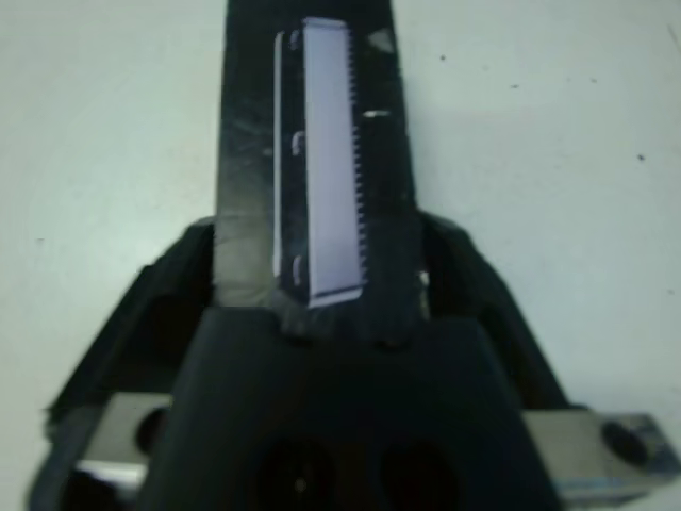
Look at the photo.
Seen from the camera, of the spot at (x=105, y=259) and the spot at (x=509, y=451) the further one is the spot at (x=105, y=259).
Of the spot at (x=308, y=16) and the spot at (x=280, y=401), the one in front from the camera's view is the spot at (x=280, y=401).
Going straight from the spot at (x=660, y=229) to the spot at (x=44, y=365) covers 21 cm.
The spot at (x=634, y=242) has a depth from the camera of 11 cm.
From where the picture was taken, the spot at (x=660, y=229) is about 11 cm away.
